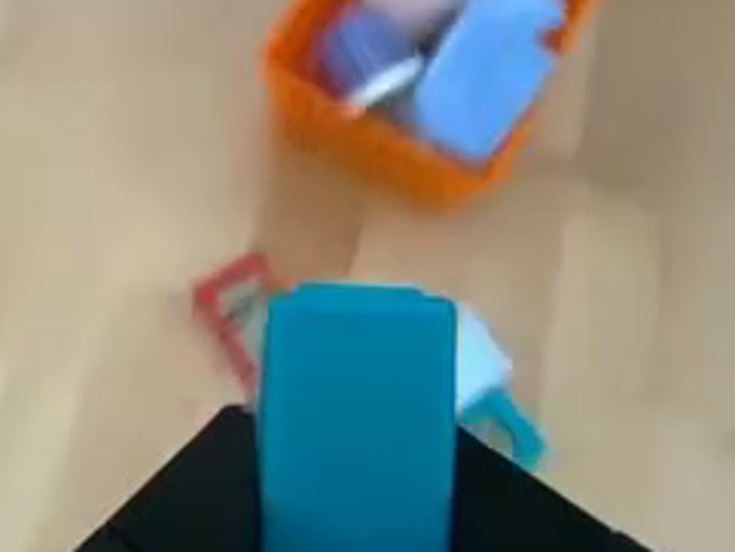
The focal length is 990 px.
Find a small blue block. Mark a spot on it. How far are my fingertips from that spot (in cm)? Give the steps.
Where the fingertips would meet: pixel (320, 447), depth ≈ 11.0 cm
Small blue block: pixel (358, 358), depth ≈ 8.4 cm
Forward = object depth - fingertip depth = 8.4 - 11.0 = -2.6 cm
Right of the fingertips ≈ 0.1 cm
Down from the fingertips ≈ -1.2 cm
Straight-line distance = sqrt(forward^2 + right^2 + down^2) = sqrt((-2.6)^2 + 0.1^2 + (-1.2)^2) = 2.9 cm
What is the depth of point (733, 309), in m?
0.457
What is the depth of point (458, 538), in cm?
7.7
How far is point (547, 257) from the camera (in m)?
0.456
